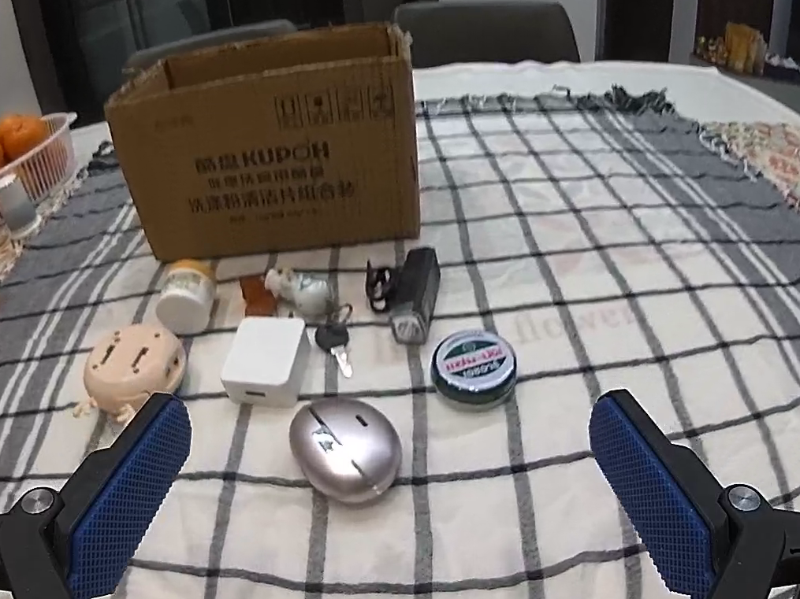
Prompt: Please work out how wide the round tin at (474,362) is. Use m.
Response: 0.048 m

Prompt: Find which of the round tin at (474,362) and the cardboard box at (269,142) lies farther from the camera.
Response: The cardboard box

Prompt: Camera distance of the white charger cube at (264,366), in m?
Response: 0.269 m

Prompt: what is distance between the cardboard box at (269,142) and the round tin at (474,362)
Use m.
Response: 0.203 m

